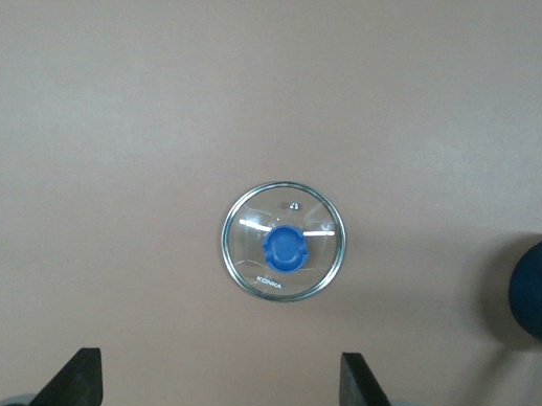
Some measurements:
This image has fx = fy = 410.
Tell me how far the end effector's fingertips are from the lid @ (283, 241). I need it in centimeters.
about 35.9 centimetres
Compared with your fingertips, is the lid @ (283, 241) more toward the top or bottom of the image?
top
